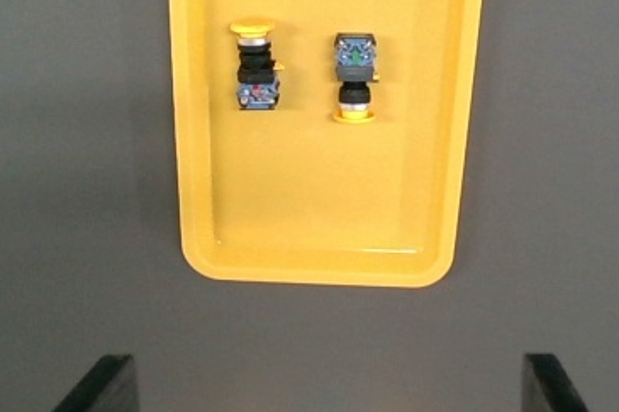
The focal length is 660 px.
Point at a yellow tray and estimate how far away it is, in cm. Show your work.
Location: (294, 195)
Edges: (176, 101), (469, 115)
Span in pixels = sqrt((469 - 176)**2 + (115 - 101)**2) = 293 px
Physical span ~ 26.7 cm
Distance from the camera = focal length * physical span / span in pixels = 660 * 26.7 / 293 = 60.1 cm
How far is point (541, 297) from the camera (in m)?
0.70
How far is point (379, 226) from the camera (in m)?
0.67
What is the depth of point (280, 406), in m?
0.74
